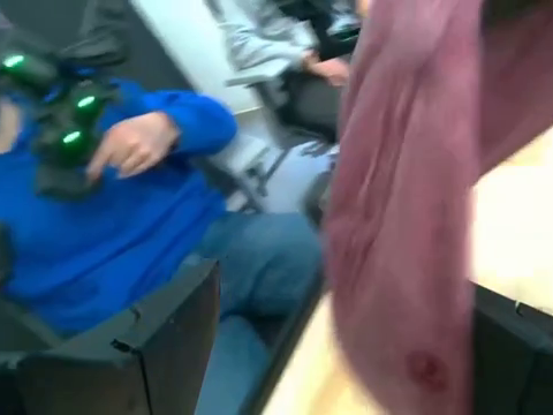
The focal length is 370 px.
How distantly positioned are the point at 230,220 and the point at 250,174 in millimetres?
108

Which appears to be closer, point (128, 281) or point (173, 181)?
point (128, 281)

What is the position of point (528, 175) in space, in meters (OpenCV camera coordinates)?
(0.196, -0.025, 0.287)

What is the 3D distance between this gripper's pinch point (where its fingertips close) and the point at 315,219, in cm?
21.6

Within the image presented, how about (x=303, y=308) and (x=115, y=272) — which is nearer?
(x=303, y=308)

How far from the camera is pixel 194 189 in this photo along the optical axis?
0.796 m

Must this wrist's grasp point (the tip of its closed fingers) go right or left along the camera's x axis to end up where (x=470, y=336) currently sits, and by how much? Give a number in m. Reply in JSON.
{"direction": "right", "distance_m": 0.027}

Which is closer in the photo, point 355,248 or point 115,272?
point 355,248

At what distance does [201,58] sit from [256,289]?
5.485 feet

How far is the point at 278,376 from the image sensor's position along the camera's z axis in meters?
0.274

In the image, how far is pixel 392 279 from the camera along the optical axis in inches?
3.59

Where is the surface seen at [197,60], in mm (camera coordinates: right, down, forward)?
(-426, -792, 2015)

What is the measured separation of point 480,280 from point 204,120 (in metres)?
0.600

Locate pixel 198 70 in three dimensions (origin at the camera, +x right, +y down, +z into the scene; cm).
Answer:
(-42.6, -74.7, 204.7)

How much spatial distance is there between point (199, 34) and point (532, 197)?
200.0 centimetres

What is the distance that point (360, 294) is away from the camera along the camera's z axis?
0.321 ft

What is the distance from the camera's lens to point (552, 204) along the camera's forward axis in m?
0.258

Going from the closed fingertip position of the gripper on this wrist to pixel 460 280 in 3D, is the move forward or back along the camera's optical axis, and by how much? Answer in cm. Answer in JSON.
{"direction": "back", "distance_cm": 2.8}

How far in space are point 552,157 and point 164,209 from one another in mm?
625

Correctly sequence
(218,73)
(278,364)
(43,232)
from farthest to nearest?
(218,73) > (43,232) > (278,364)

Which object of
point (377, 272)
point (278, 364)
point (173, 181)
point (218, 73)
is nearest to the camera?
point (377, 272)

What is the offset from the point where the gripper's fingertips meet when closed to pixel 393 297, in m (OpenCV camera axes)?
(0.017, 0.004, -0.018)

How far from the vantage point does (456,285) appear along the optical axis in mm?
81

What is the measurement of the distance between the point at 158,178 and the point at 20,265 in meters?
0.282

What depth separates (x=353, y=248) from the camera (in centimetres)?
9.7

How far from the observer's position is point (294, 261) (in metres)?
0.669

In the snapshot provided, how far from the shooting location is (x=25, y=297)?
0.679 meters
